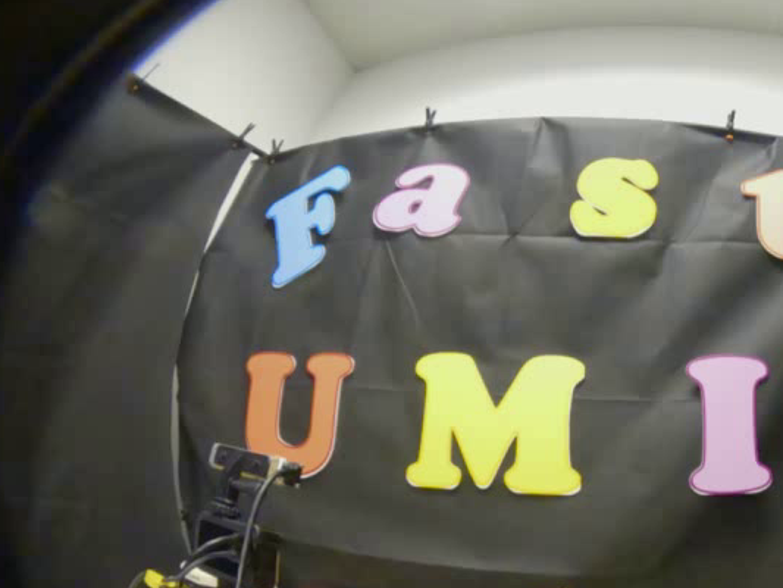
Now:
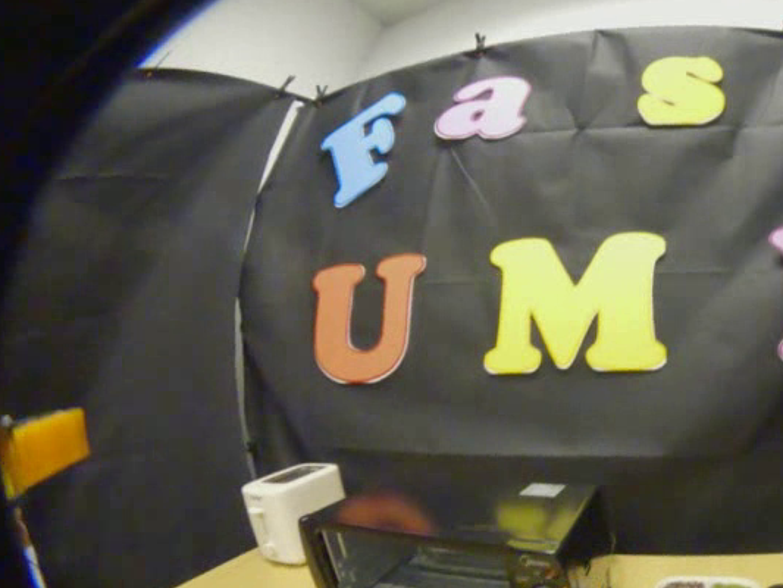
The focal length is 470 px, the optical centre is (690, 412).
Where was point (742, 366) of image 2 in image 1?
[653, 496]
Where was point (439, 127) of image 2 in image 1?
[377, 215]
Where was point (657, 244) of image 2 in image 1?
[576, 369]
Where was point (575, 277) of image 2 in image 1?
[496, 397]
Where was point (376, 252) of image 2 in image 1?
[308, 345]
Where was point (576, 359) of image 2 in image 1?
[494, 480]
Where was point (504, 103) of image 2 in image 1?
[442, 196]
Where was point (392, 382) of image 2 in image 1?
[319, 481]
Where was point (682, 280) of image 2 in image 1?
[599, 407]
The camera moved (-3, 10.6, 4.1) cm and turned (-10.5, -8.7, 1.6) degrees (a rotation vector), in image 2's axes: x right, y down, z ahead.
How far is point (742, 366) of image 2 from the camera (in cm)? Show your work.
Match in image 1: (653, 496)
Lens distortion: too large to triangulate
Estimated depth ≈ 84.9 cm
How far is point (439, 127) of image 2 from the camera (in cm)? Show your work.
Match in image 1: (377, 215)
Lens distortion: too large to triangulate
Estimated depth ≈ 78.1 cm
